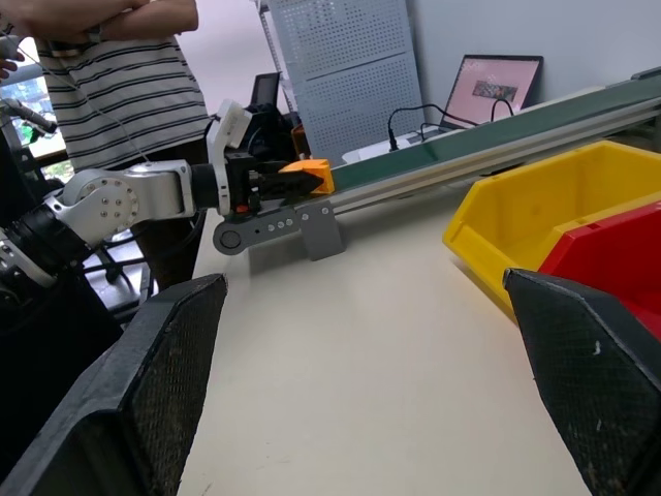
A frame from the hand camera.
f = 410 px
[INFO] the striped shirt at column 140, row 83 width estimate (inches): 12.4
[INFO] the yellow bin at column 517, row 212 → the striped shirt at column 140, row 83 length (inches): 34.3
